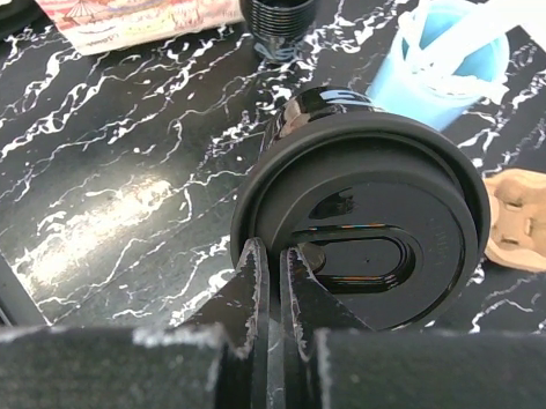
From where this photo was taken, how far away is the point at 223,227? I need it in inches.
~21.3 in.
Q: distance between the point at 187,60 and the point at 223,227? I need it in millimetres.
~221 mm.
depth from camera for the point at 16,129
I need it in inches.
~22.0 in.
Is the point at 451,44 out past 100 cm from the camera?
Nope.
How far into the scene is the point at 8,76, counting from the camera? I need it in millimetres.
~571 mm.
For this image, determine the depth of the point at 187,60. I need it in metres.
~0.578 m.
